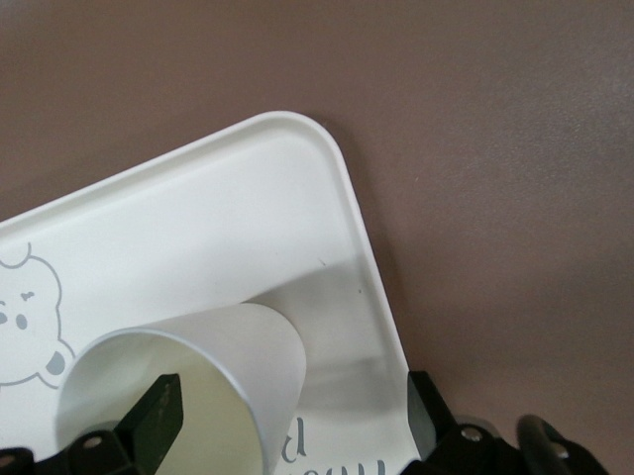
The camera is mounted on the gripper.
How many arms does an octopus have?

Eight arms

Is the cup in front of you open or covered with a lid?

The cup is open, with no lid on it.

What's the camera's distance to the tray at column 198, row 218?

20.3 cm.

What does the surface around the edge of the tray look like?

It is a plain brown surface.

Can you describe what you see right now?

I see a white tray with rounded corners on a brown surface, decorated with a grey cartoon animal and some grey lettering. A plain white cup is on the tray, and my black gripper fingers show along the bottom edge of the view.

